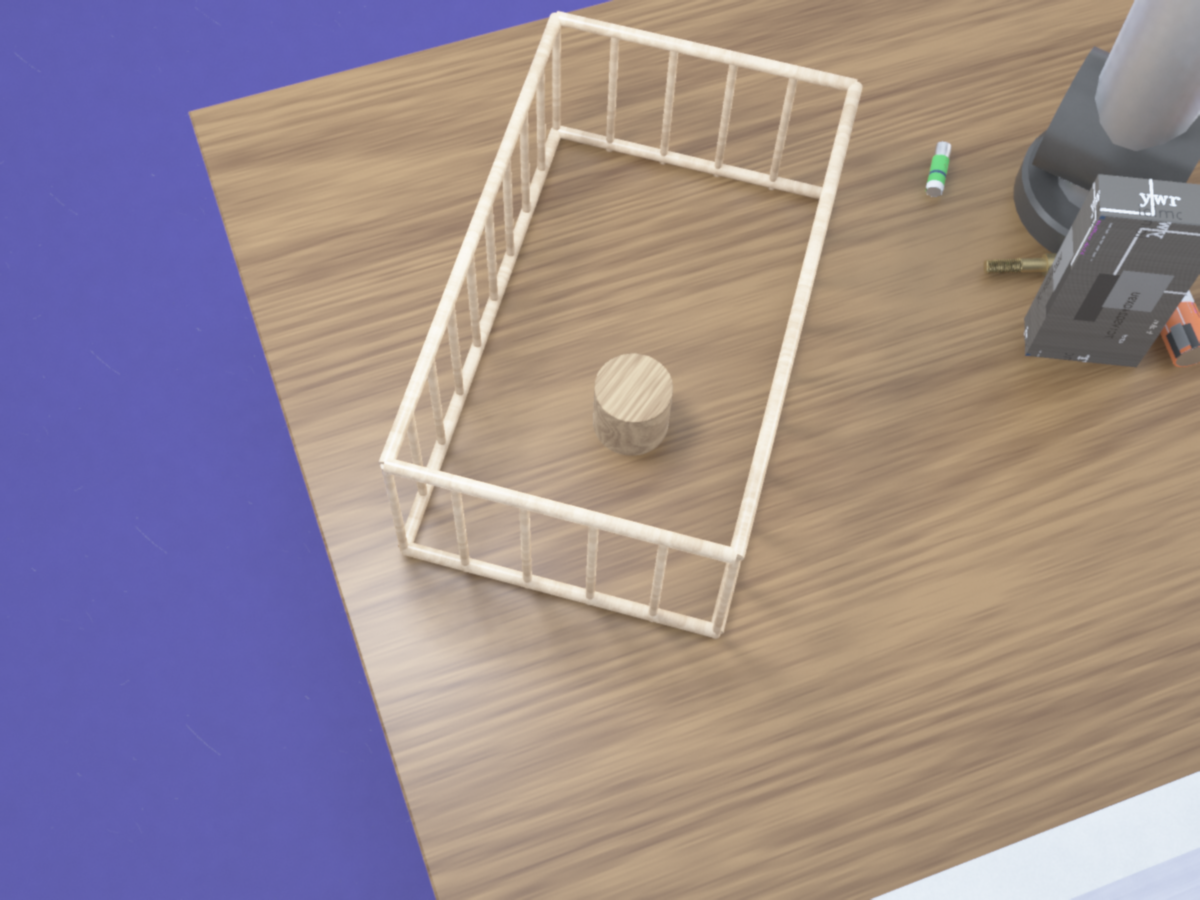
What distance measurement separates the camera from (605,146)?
1304 millimetres

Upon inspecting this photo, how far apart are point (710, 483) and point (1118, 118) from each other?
417mm

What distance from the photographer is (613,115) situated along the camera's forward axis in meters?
1.270

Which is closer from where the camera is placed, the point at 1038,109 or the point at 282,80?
the point at 1038,109

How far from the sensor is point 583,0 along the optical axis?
7.592 ft

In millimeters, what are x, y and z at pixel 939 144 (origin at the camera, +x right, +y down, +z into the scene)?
(293, -264, 1308)

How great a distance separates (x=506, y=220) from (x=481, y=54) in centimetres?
23.5

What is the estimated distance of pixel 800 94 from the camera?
4.416 feet

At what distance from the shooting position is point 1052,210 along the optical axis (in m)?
1.252

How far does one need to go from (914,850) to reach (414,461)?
1.456 feet

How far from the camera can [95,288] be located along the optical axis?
2.056 m

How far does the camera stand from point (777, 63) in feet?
3.829

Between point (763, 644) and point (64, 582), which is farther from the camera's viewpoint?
point (64, 582)

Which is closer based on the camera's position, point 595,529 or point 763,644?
point 595,529

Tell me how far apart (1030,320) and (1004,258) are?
0.075m

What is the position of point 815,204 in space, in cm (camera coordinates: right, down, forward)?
(18.4, -20.9, 129.2)

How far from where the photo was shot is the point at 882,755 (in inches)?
42.28
